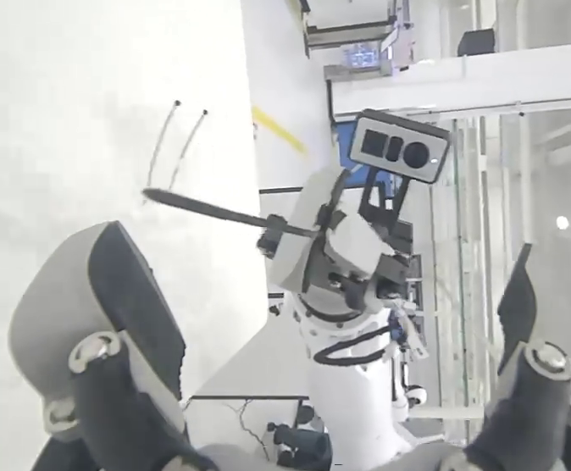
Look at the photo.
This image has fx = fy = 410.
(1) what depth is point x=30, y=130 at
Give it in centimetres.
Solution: 26.6 cm
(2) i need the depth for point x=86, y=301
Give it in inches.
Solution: 3.7 in
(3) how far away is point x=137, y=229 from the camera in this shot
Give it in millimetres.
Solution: 378 mm
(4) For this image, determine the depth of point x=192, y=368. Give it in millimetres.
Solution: 467 mm
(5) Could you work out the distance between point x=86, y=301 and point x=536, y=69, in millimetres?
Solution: 3421 mm
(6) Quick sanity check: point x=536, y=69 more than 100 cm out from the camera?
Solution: yes
